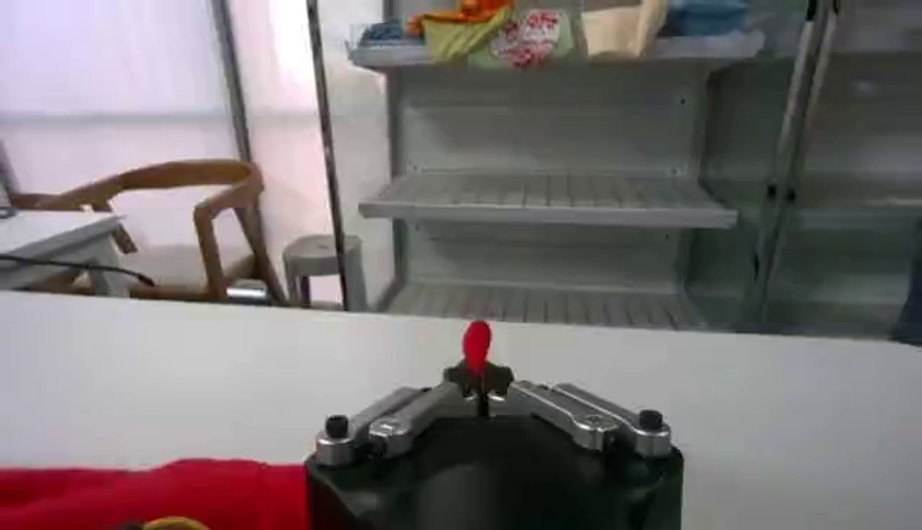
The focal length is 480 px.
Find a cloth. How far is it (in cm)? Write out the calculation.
Pixel: (453, 38)
Endpoints: (425, 42), (496, 31)
Span in the image = √((496 − 425)² + (42 − 31)²) = 72 px
True span ≈ 16.1 cm
Depth = focal length × true span / span in the image = 480 × 16.1 / 72 = 107.3 cm
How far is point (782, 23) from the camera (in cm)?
91.6
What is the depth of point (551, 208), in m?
1.15
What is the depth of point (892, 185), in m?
0.96
